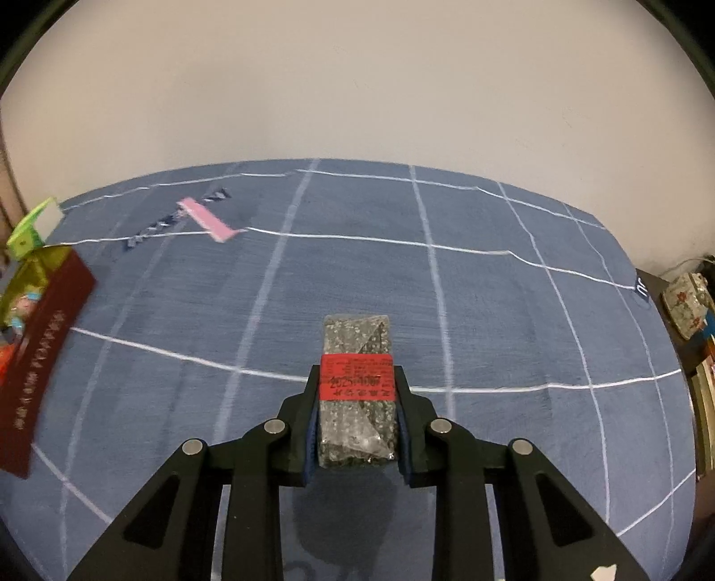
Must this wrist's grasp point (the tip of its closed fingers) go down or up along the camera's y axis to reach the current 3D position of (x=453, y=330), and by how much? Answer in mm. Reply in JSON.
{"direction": "up", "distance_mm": 19}

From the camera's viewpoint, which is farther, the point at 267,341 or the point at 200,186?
the point at 200,186

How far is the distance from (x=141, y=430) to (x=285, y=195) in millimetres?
250

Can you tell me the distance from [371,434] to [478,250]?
0.200 m

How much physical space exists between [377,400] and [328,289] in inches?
4.50

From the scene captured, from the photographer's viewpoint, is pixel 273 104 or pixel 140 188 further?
pixel 140 188

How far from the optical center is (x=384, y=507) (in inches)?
4.21

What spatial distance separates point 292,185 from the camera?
0.282 metres

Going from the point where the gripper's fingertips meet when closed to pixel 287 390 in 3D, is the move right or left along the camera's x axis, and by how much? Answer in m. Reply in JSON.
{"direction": "left", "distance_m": 0.039}

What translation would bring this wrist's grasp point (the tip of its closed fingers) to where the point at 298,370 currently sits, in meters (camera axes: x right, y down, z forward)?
(-0.034, 0.002, 0.024)

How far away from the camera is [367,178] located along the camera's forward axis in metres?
0.297

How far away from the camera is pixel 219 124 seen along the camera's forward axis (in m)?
0.292

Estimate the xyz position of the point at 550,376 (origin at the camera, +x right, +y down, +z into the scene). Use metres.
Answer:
(0.135, 0.050, 0.152)

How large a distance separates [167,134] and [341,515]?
502mm

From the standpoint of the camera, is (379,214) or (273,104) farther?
(273,104)

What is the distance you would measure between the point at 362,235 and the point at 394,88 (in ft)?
0.678

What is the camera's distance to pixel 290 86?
25.7cm

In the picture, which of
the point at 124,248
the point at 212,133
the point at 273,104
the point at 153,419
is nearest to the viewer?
the point at 153,419

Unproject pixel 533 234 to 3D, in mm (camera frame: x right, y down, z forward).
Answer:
(197, -77, 253)

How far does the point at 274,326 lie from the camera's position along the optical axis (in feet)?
0.560

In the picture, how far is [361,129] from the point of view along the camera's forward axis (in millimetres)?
301

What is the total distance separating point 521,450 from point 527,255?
0.738 feet

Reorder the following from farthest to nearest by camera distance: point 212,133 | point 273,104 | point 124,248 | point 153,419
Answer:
point 212,133 > point 273,104 > point 124,248 > point 153,419

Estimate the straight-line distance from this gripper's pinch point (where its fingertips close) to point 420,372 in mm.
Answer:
45

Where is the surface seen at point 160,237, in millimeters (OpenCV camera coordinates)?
(-203, -69, 227)

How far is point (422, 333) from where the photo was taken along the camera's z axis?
0.172m

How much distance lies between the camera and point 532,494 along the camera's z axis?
4.5 centimetres
